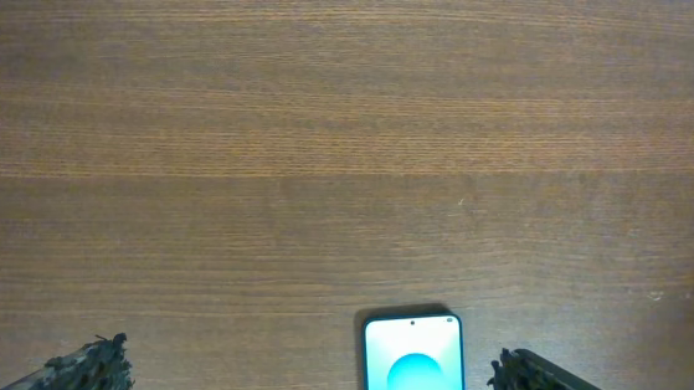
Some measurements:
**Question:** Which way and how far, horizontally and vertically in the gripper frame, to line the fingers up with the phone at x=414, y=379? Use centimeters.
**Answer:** 7.1 to the right, then 16.3 down

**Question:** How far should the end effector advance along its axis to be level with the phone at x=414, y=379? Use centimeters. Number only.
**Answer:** 14.8

